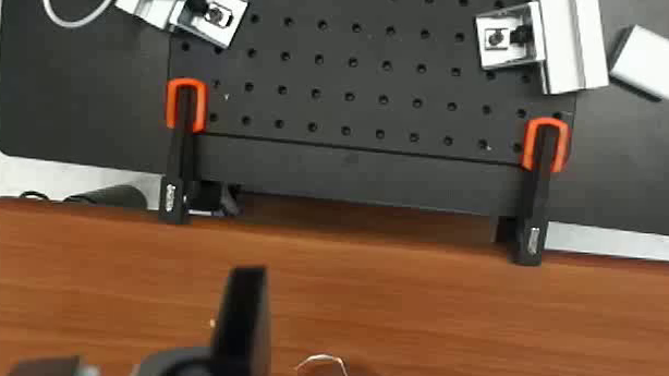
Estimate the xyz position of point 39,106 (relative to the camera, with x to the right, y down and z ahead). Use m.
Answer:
(-0.230, -0.064, 0.630)

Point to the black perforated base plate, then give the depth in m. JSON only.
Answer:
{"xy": [361, 24], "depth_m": 0.591}

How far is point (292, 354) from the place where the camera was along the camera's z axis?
2.006 feet

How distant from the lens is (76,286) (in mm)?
624

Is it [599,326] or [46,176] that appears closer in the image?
[599,326]

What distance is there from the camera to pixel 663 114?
0.581 m

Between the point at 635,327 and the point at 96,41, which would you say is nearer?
the point at 635,327

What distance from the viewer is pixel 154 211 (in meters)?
0.628

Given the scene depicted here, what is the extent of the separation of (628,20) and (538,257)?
0.600 feet

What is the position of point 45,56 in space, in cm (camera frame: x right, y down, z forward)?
(-22.3, -10.2, 62.5)

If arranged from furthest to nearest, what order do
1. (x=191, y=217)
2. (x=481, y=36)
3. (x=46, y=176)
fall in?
(x=46, y=176) → (x=191, y=217) → (x=481, y=36)

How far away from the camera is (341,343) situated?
60.6 cm

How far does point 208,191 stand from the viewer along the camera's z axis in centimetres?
64.0

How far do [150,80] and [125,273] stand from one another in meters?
0.150

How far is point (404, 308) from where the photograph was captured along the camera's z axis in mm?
598

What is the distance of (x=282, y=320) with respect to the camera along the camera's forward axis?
609mm

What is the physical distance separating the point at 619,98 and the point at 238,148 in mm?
287

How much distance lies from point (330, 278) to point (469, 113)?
0.525ft
